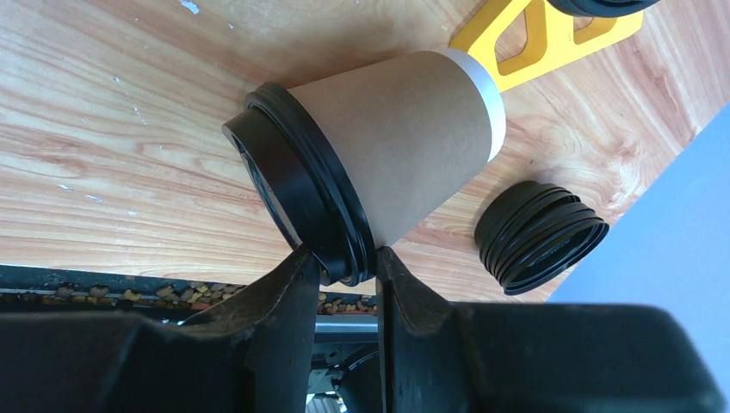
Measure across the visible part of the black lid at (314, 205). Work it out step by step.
Physical size ≈ 8.2 cm
Edge pixels: (250, 93), (359, 282)
Size in pixels = √((359 - 250)² + (282 - 93)²) = 218 px
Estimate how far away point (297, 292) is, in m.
0.10
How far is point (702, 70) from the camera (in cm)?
32.3
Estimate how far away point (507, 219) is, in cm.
28.3
